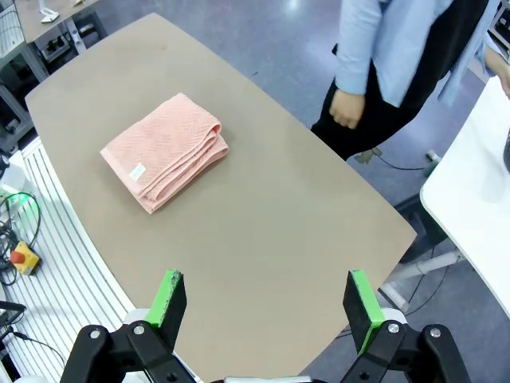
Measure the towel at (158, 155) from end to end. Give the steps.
Actual span: about 25.7 cm
Opposite edges: (123, 184), (210, 114)
Apparent span = sqrt((210 - 123)^2 + (184 - 114)^2) = 112 px
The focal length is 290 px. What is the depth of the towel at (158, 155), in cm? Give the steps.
Distance from the camera = focal length * actual span / apparent span = 290 * 25.7 / 112 = 66.5 cm
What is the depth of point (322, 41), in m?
2.17
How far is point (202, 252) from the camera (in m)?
0.61
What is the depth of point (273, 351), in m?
0.54
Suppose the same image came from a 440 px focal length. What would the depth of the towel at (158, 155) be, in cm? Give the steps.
Distance from the camera = focal length * actual span / apparent span = 440 * 25.7 / 112 = 101.0 cm
